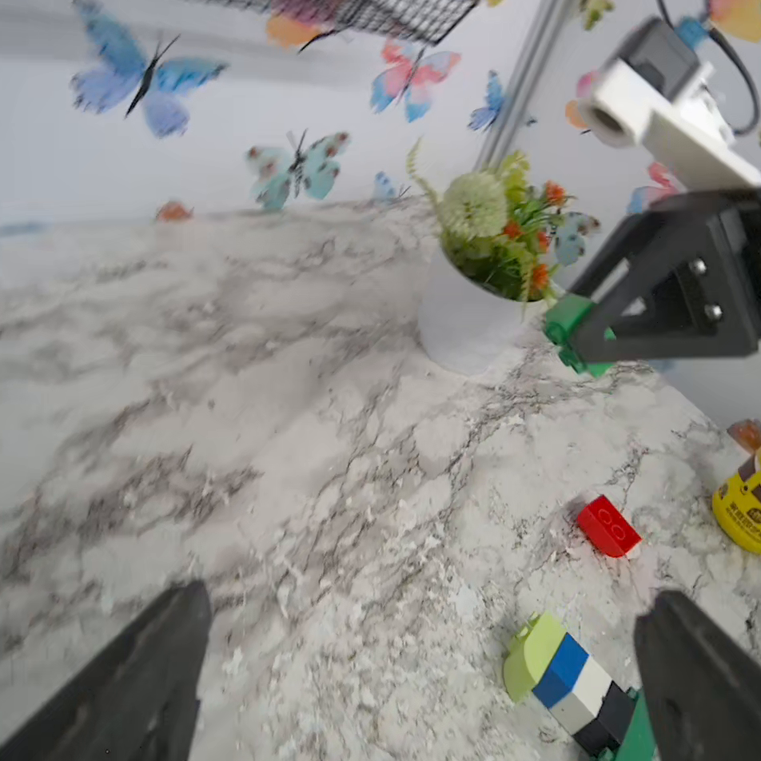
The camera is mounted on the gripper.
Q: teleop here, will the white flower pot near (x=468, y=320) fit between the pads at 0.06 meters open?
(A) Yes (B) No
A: (B) No
